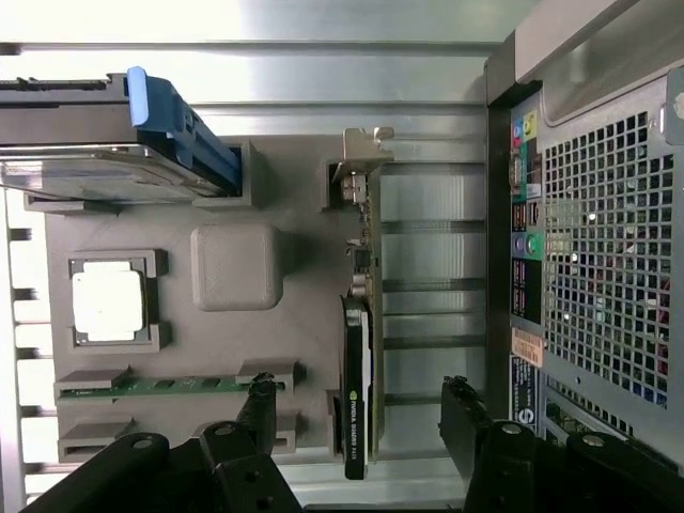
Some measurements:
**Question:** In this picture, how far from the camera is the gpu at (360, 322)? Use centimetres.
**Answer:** 20.6 centimetres

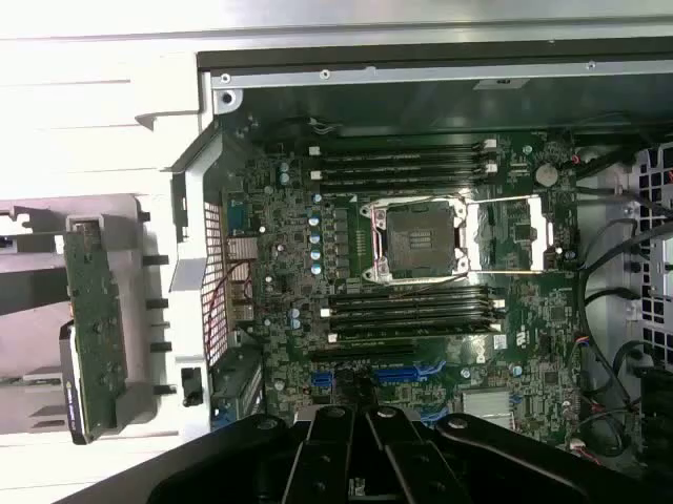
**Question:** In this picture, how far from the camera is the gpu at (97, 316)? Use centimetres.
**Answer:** 31.5 centimetres

